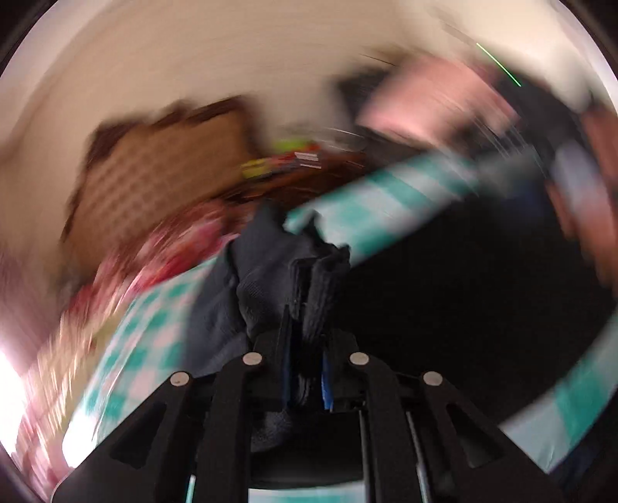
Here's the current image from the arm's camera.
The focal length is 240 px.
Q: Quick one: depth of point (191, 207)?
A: 119.4cm.
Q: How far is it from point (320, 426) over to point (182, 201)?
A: 156.7cm.
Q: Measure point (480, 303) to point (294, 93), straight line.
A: 146.4cm.
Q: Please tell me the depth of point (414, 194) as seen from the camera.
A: 39.6cm.
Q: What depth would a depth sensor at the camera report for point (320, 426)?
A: 14.8cm.
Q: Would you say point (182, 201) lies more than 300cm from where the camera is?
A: Nope.
